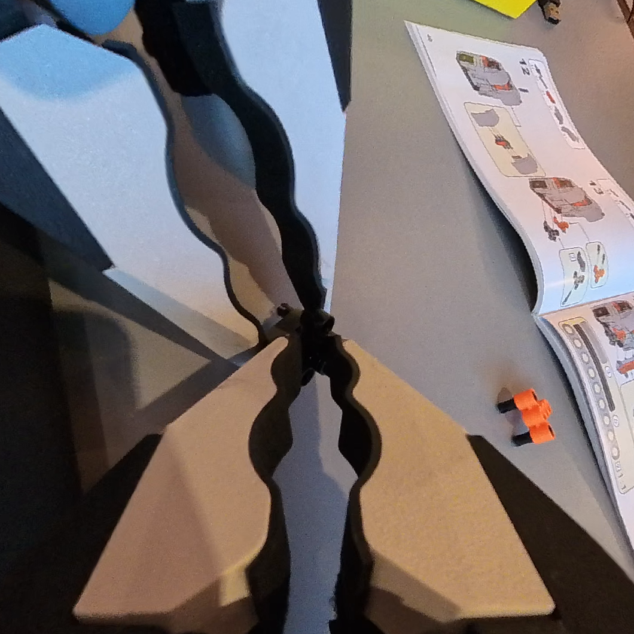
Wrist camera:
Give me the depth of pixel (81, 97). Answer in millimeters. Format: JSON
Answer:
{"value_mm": 92}
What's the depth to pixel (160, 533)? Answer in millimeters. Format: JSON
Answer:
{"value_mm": 71}
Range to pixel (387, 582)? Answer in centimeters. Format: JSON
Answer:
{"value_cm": 6.4}
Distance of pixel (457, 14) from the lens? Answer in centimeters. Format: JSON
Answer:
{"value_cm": 33.2}
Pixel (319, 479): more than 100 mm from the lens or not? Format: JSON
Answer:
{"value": true}
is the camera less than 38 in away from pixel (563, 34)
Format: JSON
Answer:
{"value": true}
